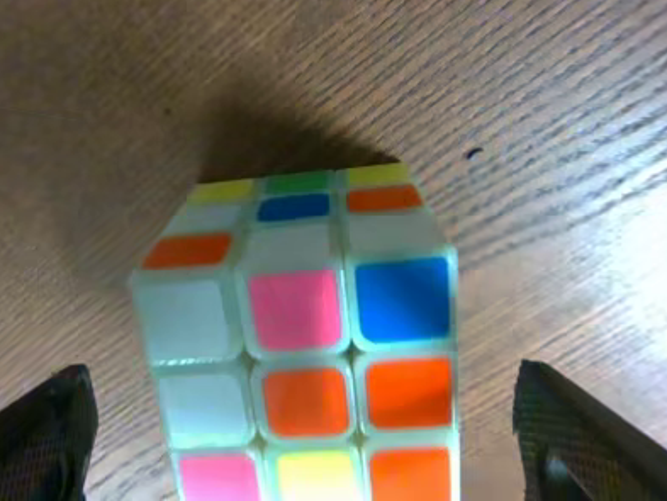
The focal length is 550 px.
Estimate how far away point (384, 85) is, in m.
0.136
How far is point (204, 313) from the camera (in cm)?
9.6
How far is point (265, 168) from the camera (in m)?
0.145
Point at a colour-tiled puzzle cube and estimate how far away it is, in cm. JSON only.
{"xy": [292, 282], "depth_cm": 9.3}
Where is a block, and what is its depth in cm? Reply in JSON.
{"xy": [218, 476], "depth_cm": 10.6}
